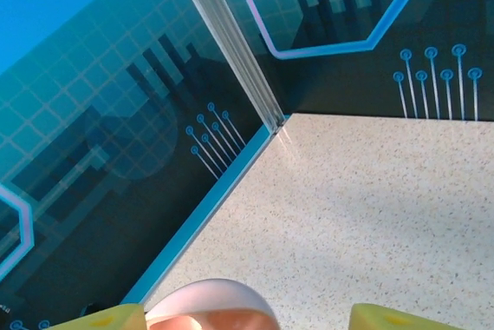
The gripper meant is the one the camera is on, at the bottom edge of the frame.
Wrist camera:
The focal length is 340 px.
1. For alignment with the lid at 211,316, what lateral step should the arm take?
left: 0.01 metres
